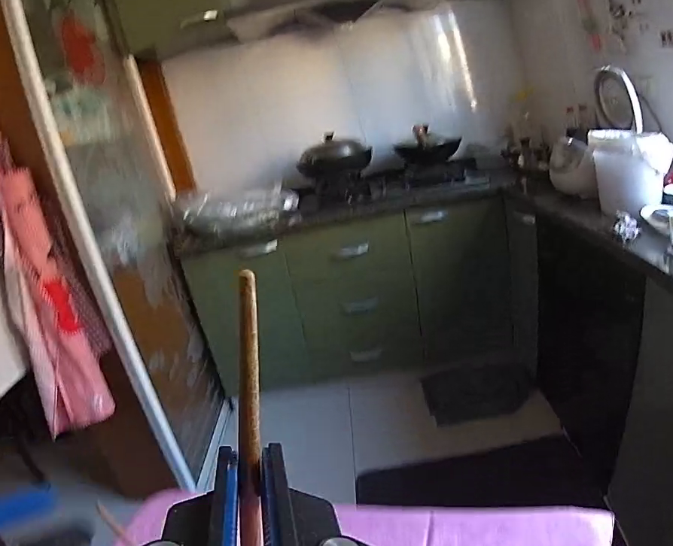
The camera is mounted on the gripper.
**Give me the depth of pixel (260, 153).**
Approx. 2.11 meters.

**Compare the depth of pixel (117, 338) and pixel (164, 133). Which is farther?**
Pixel (164, 133).

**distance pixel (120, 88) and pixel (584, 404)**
Approx. 1.94 meters.

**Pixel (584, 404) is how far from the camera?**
Approx. 1.24 meters.

